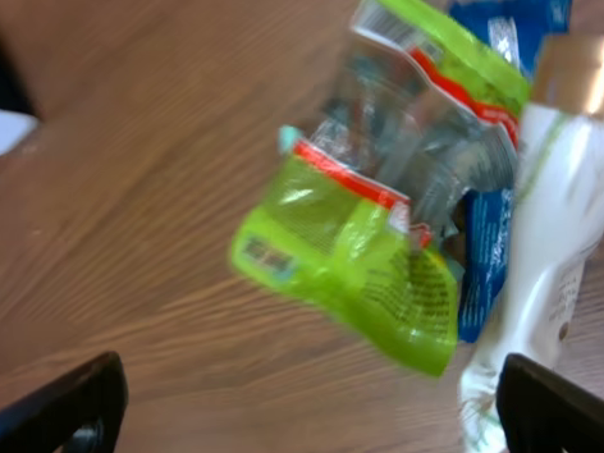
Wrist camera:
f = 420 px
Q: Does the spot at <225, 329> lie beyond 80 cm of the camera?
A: no
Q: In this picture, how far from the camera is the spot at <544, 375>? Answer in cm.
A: 7.8
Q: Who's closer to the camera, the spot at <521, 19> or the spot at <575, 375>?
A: spot at <521, 19>
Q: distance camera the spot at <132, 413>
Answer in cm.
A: 44.8
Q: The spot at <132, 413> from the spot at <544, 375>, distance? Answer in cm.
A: 46.7
